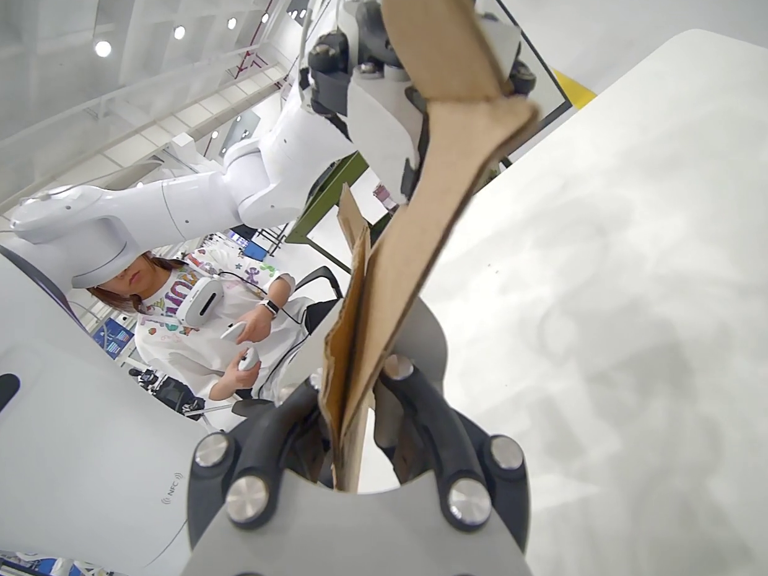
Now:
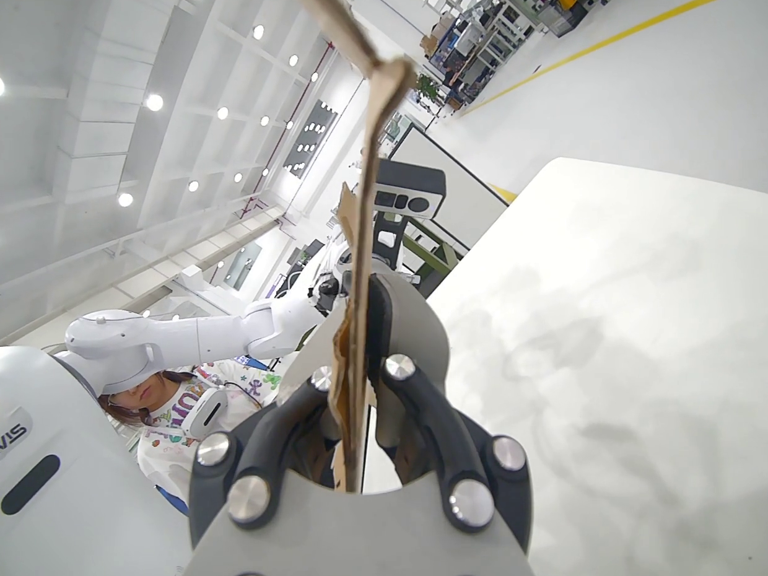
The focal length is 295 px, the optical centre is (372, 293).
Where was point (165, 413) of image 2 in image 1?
[158, 301]
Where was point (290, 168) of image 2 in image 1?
[295, 15]
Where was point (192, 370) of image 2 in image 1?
[182, 258]
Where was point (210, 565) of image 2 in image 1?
on the gripper
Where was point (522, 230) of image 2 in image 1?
[622, 129]
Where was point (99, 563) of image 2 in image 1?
[84, 481]
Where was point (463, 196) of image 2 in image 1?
hidden
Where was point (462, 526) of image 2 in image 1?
on the gripper
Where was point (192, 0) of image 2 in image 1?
out of view
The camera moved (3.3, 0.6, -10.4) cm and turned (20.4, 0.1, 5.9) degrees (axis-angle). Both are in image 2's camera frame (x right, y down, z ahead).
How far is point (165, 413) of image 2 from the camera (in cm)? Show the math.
In image 1: (158, 301)
Lens distortion: too large to triangulate
Depth by eye ~ 85.9 cm
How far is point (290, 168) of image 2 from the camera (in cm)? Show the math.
In image 1: (295, 15)
Lens distortion: too large to triangulate
Depth by eye ~ 625.9 cm
